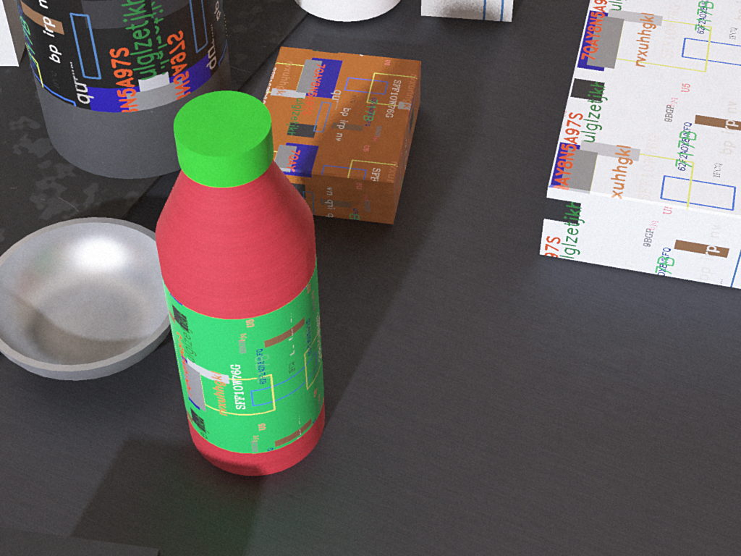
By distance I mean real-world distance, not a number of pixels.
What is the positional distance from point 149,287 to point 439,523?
0.16 m

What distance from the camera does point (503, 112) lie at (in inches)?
26.05

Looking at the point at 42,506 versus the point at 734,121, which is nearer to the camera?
the point at 42,506

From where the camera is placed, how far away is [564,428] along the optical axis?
541mm

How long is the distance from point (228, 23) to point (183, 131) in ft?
0.95

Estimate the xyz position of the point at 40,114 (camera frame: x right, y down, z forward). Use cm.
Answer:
(-15.6, -7.7, 66.0)

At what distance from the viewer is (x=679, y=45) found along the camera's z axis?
628mm

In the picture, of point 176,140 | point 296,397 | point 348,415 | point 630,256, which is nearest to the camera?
point 176,140

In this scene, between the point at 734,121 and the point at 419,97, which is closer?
the point at 734,121

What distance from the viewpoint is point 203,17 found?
23.27 inches

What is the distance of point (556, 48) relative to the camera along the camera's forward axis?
0.69m

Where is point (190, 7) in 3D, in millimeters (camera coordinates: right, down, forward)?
(-75, -112, 580)

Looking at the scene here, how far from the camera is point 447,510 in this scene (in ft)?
1.70

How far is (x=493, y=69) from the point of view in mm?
683

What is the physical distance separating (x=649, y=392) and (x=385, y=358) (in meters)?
0.11

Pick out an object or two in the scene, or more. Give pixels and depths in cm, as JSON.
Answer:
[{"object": "bottle", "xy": [242, 290], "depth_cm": 44.9}, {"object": "bowl", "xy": [82, 299], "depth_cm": 57.9}]

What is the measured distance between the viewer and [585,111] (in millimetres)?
599

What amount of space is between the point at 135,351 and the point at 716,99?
27.0 centimetres
